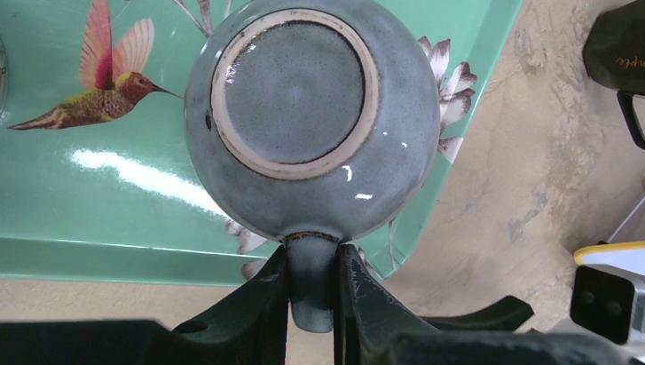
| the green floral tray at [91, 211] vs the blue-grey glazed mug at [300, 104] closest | the blue-grey glazed mug |
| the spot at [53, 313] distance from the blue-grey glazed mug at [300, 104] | 0.191 m |
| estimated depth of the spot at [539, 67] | 0.294 m |
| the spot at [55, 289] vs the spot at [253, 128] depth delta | 0.090 m |
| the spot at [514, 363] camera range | 0.031 m |
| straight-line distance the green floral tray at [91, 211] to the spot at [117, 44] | 0.081 m |
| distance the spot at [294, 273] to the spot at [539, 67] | 0.284 m |
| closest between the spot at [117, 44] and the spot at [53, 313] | the spot at [117, 44] |
